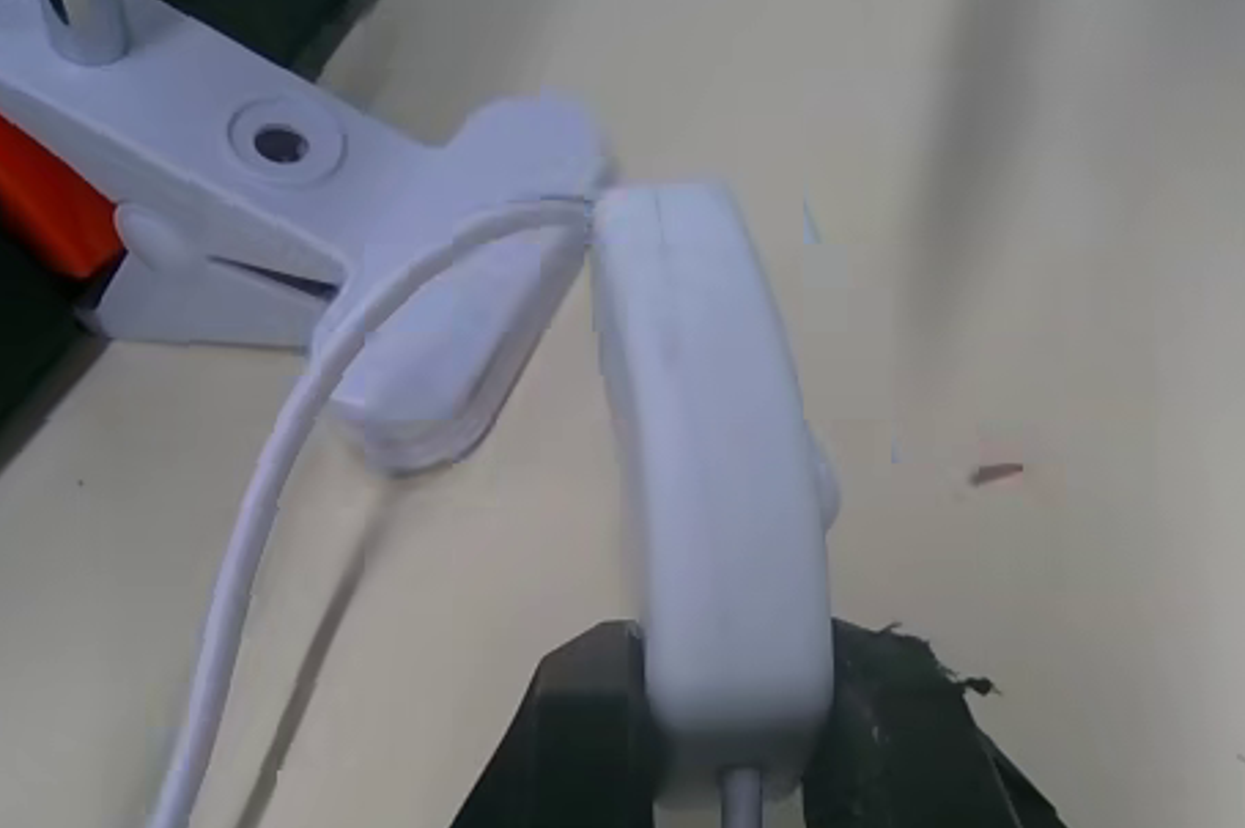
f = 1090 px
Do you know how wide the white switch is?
16 mm

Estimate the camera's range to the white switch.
83 mm

